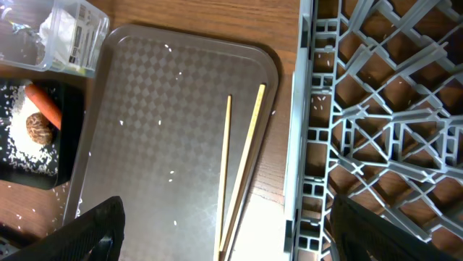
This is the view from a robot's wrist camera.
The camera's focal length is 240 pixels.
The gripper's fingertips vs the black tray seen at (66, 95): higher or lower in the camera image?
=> lower
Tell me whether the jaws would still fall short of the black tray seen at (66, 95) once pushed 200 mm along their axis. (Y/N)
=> Y
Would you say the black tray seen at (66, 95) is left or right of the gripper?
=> left
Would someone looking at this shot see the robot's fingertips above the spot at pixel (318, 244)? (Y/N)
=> Y
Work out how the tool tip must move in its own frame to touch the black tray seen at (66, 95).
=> 278 mm to the left, 40 mm down, 309 mm forward
